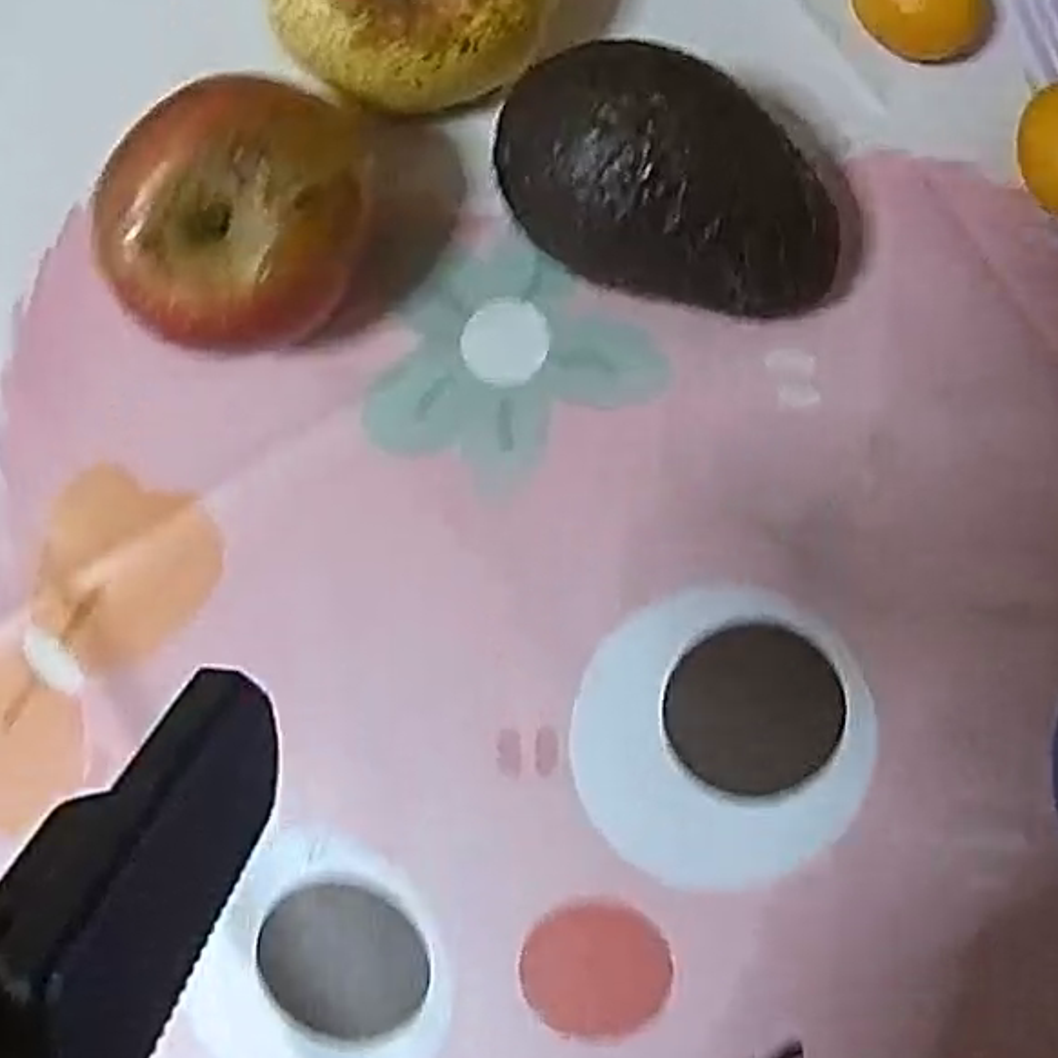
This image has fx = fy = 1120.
(1) Left or right: which way does the red apple travel to reach the avocado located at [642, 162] in this shot?
(A) left (B) right
Solution: B
(2) Does the width of the avocado fall short of 4 in?
(A) Yes (B) No
Solution: A
